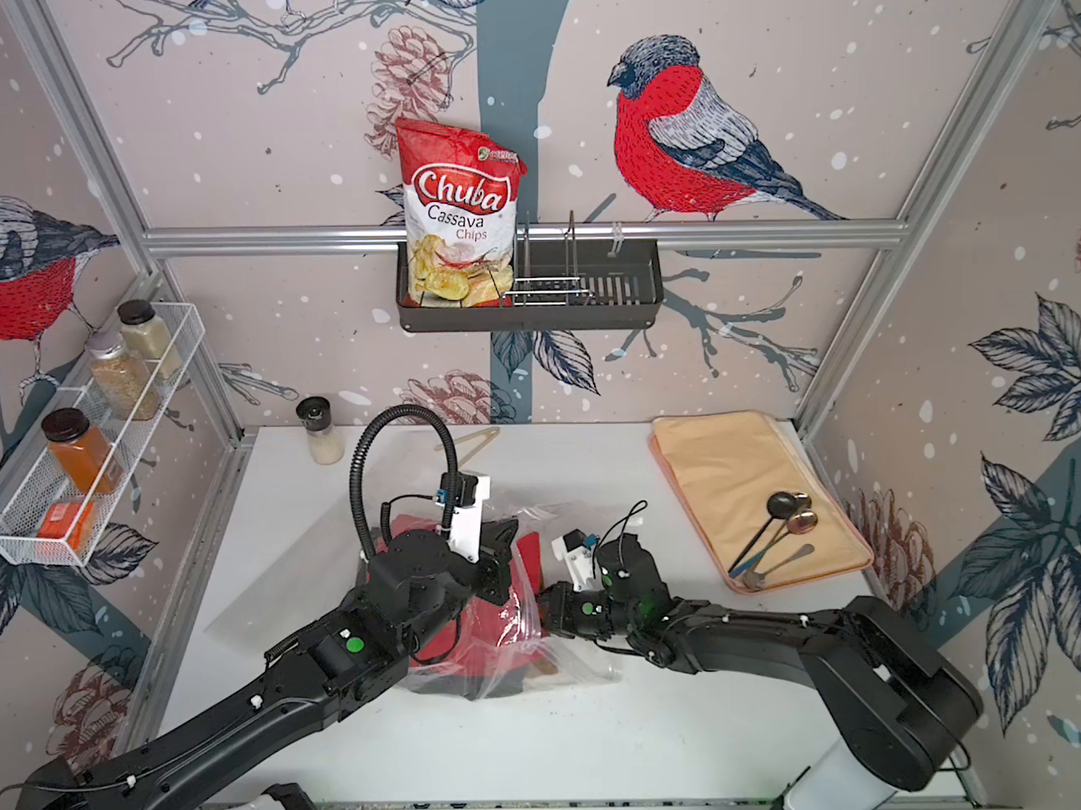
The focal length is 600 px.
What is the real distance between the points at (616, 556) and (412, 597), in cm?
28.2
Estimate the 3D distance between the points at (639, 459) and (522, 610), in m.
0.540
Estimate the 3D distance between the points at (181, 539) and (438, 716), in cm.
61.1
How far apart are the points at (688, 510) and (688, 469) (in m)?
0.106
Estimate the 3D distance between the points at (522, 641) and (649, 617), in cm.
15.7
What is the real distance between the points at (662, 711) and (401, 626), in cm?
51.6
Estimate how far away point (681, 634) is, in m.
0.663
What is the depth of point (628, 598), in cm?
71.9
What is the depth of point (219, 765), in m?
0.447
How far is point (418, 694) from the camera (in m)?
0.855
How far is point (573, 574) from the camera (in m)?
0.826
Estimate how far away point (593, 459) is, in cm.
118.8
